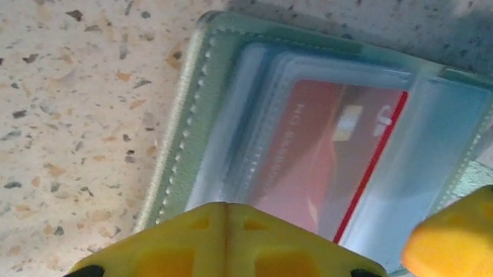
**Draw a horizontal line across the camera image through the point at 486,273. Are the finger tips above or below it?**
above

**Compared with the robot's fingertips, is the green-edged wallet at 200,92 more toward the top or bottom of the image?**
top

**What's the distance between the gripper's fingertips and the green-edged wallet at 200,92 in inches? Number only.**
1.3

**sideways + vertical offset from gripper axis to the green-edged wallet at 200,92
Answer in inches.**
left: 0.2; up: 1.3

